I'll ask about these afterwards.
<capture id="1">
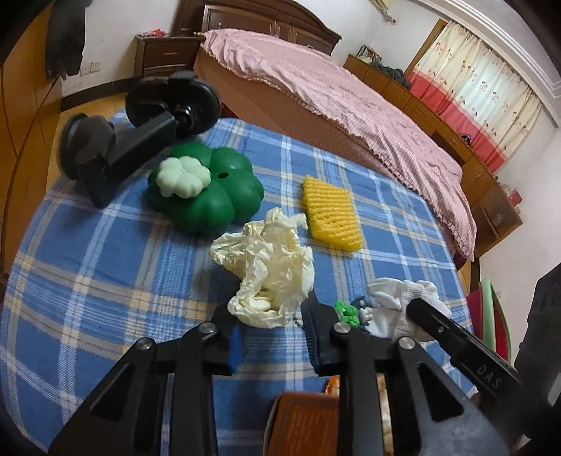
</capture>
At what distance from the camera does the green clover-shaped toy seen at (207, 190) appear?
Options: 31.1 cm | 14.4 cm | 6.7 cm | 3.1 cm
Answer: 14.4 cm
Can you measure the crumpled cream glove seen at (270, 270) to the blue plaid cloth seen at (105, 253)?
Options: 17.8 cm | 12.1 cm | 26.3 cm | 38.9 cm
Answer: 12.1 cm
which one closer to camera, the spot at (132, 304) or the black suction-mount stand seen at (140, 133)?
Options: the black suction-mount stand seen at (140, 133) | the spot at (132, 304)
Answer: the spot at (132, 304)
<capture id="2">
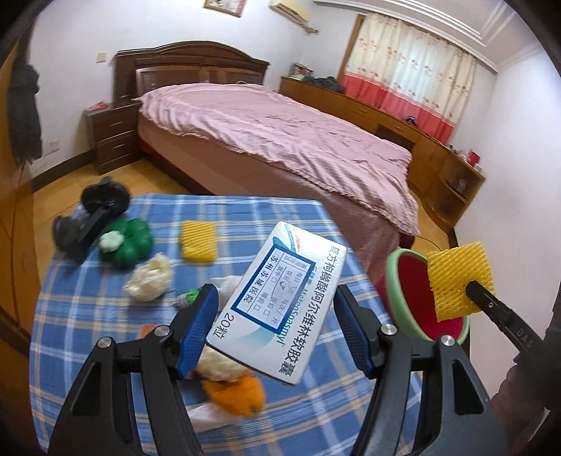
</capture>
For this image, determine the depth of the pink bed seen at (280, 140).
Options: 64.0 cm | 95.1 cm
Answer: 95.1 cm
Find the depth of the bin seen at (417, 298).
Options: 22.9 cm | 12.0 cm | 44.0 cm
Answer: 44.0 cm
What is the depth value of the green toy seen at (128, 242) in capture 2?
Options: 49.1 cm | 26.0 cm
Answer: 26.0 cm
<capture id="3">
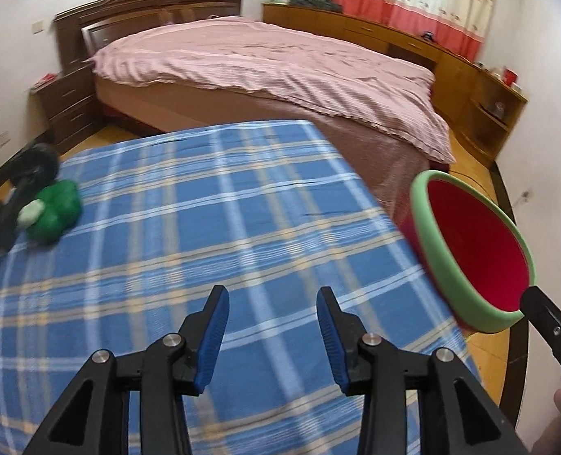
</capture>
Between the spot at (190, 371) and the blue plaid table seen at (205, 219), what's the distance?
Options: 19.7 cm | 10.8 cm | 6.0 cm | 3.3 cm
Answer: 19.7 cm
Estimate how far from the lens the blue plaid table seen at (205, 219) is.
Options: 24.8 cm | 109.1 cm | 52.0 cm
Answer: 24.8 cm
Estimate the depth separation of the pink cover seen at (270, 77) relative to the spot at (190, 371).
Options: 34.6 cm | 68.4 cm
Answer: 68.4 cm
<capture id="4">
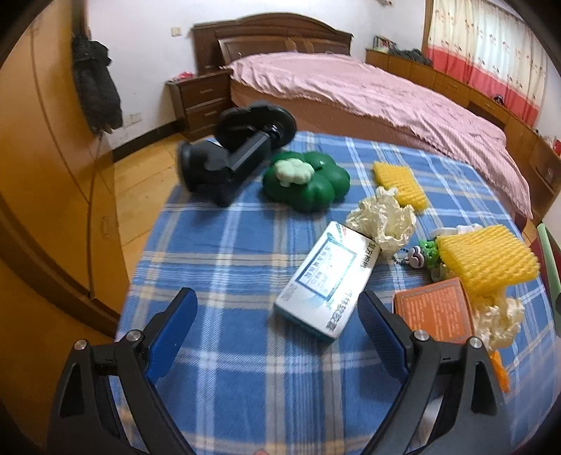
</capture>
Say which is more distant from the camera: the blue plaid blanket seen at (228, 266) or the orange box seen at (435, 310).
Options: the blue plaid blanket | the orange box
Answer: the blue plaid blanket
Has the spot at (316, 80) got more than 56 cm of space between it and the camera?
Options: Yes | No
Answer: Yes
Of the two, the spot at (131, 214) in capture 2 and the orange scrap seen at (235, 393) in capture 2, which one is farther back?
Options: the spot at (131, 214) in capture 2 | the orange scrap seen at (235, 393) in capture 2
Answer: the spot at (131, 214) in capture 2
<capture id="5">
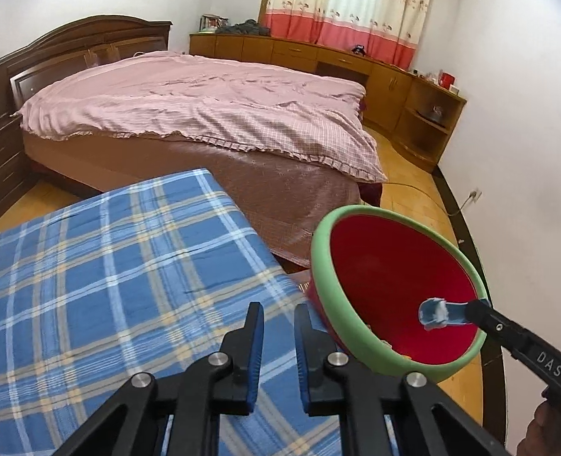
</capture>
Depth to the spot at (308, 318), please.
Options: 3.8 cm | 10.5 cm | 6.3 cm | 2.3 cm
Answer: 10.5 cm
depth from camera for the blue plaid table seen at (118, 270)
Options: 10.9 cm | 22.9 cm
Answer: 22.9 cm
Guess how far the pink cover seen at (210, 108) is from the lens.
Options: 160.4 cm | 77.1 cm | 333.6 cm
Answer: 77.1 cm
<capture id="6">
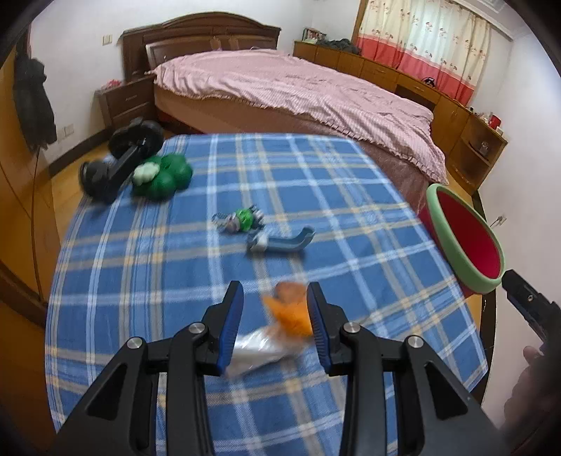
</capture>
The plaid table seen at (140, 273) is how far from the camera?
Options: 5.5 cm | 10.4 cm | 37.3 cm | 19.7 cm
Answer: 19.7 cm
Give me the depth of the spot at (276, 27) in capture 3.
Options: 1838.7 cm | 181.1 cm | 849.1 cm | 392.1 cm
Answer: 181.1 cm
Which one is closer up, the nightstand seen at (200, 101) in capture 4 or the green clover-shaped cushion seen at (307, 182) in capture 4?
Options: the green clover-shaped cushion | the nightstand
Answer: the green clover-shaped cushion
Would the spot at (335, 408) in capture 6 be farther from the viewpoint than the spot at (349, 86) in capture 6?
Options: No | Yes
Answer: No
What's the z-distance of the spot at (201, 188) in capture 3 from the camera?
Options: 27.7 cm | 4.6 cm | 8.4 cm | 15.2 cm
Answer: 27.7 cm
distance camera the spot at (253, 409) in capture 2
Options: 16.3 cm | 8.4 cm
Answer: 16.3 cm
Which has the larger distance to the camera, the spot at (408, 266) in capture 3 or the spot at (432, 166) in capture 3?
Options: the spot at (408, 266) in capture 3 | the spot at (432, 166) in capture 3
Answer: the spot at (432, 166) in capture 3
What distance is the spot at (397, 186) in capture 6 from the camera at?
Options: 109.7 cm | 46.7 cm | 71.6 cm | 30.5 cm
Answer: 71.6 cm
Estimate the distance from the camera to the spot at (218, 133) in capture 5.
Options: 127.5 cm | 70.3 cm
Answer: 70.3 cm
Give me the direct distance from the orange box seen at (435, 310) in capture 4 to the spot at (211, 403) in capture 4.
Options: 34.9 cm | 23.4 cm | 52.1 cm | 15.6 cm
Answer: 15.6 cm
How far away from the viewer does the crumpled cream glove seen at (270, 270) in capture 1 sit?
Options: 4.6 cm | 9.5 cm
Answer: 9.5 cm
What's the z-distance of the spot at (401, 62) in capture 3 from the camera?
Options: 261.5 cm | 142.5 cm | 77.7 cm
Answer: 142.5 cm
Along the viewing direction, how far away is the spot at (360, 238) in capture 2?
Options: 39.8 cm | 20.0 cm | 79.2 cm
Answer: 79.2 cm
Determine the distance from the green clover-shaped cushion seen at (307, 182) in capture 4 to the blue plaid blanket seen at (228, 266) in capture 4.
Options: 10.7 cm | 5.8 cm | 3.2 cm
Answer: 10.7 cm
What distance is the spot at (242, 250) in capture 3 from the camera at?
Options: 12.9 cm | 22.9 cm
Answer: 22.9 cm
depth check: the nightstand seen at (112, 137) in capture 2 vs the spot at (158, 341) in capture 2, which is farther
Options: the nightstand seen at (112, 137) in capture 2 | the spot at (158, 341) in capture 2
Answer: the nightstand seen at (112, 137) in capture 2
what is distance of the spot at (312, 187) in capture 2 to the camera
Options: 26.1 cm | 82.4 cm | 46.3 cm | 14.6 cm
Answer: 82.4 cm
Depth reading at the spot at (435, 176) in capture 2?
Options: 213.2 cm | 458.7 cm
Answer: 213.2 cm
